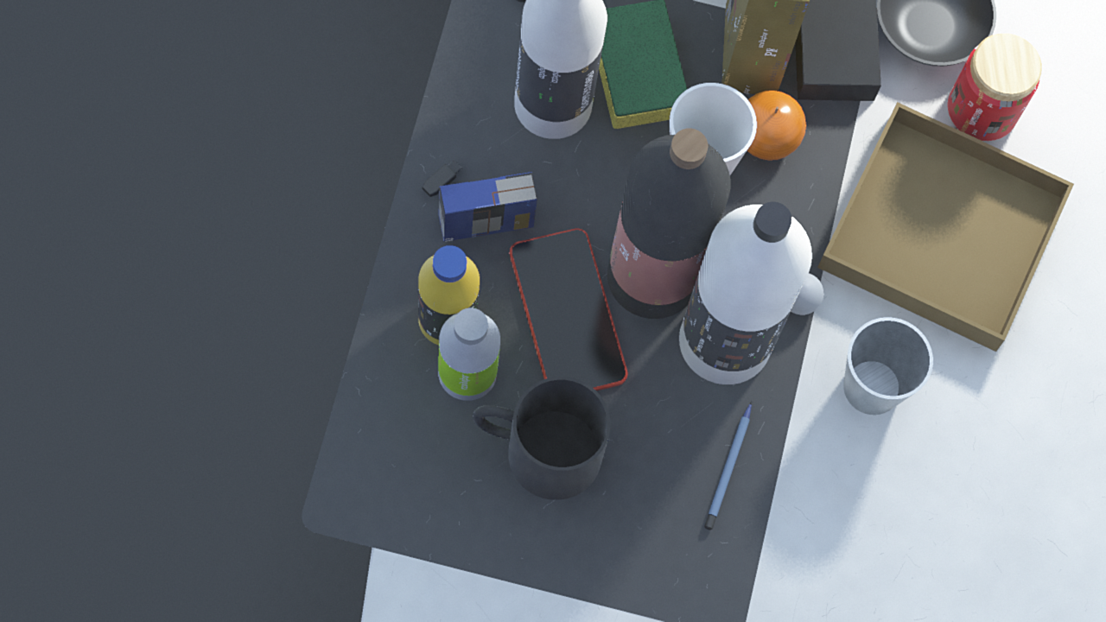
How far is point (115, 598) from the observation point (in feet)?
8.961

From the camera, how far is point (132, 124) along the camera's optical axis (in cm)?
293.3

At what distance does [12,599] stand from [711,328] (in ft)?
3.580

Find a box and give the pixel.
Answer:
[487,206]

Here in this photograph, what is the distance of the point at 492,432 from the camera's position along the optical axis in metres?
2.095

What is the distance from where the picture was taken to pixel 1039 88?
7.459 ft

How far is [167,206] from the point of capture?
2.899 metres

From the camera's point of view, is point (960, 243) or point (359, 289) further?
point (359, 289)

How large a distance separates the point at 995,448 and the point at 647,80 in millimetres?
481

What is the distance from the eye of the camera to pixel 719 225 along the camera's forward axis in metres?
1.949

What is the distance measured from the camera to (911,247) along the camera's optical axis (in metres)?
2.206

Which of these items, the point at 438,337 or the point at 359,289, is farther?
the point at 359,289

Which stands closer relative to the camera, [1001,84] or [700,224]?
[700,224]

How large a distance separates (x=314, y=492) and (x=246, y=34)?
104.7 cm

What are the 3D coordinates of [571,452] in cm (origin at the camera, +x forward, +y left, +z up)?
(211.9, -1.7, -13.0)

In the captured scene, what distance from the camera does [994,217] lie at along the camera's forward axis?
222.1 centimetres

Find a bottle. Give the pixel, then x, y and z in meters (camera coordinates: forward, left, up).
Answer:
(468, 354), at (2.031, 0.074, -0.039)

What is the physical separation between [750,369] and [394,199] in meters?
0.377

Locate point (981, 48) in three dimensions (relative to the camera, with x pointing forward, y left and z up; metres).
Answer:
(2.166, -0.403, 0.247)
